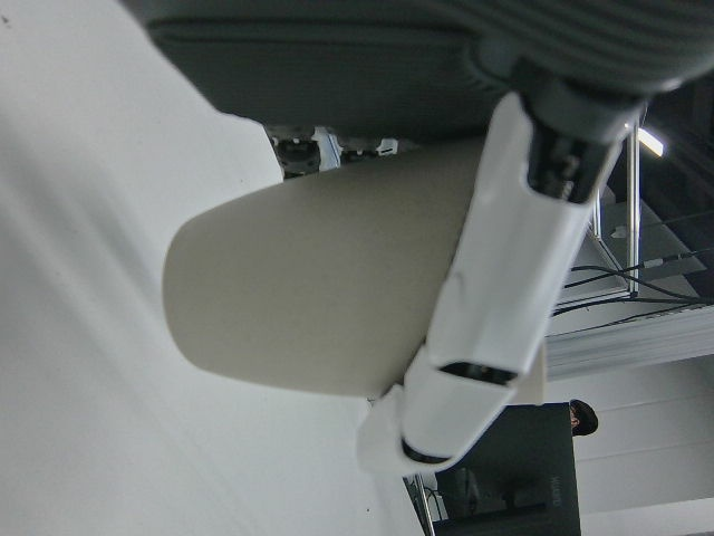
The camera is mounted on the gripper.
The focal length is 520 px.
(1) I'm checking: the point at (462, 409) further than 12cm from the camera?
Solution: No.
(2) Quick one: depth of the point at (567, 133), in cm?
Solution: 7cm.
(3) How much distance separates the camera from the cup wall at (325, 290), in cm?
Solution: 11cm.
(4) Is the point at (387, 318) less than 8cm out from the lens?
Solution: No.
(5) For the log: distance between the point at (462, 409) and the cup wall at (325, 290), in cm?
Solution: 4cm.
